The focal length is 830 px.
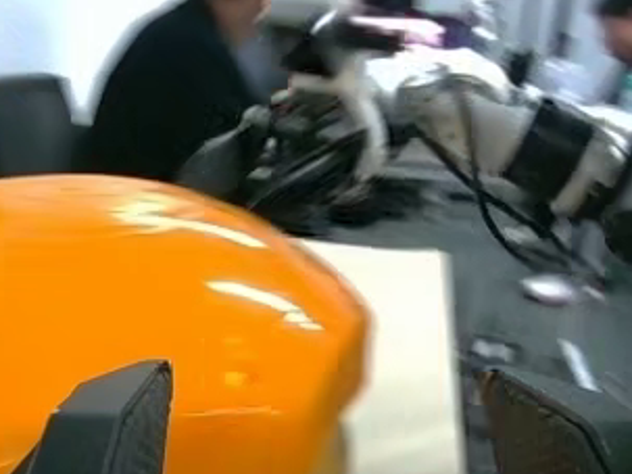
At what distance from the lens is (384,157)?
478 millimetres

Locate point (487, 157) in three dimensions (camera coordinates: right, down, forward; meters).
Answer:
(0.096, -0.044, 0.479)

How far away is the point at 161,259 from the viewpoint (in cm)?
16.7

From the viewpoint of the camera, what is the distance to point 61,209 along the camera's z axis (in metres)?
0.181

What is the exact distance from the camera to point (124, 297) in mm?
156

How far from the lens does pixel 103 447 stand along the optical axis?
0.236 feet

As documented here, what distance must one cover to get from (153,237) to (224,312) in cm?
2.6

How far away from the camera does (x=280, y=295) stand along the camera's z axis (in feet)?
0.557

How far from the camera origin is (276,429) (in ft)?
0.488

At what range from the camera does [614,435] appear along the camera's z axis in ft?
0.251

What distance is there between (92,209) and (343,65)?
29.3cm

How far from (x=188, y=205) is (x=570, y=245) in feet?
1.144

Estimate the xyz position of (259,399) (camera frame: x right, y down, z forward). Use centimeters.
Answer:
(-1.0, 3.0, 14.8)

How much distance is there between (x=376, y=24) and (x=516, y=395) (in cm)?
38.6

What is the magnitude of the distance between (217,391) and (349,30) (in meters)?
0.336

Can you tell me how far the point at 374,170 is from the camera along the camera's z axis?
0.472m

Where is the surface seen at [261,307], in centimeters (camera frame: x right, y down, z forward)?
(-1.1, 1.4, 16.4)
